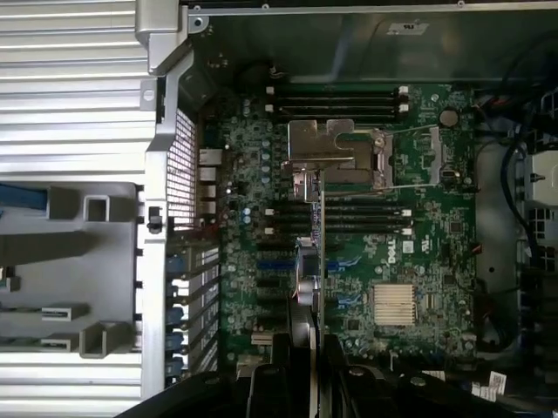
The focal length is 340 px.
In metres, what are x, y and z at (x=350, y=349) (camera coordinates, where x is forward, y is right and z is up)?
(0.379, 0.081, -0.152)

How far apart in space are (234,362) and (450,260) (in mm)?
266

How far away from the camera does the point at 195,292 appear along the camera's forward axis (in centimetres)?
29.1

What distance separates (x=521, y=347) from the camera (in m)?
0.365

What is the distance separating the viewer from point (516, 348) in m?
0.368

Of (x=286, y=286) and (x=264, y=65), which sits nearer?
(x=264, y=65)

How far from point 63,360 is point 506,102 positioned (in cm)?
60.0

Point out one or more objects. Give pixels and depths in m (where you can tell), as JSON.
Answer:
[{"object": "processor socket", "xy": [357, 175], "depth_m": 0.384}, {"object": "gpu", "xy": [320, 262]}]

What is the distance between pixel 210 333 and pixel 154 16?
28.3cm

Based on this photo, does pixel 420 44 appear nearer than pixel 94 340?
Yes

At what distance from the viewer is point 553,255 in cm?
34.0

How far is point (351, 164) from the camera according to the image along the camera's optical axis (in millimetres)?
385

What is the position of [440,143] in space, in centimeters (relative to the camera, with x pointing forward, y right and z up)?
(33.4, 15.9, 6.9)

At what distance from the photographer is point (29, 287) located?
416 millimetres

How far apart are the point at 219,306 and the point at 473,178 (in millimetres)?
318

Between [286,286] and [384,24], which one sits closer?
[384,24]

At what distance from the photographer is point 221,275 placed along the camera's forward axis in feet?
1.277

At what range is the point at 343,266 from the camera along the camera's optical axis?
38.3 cm
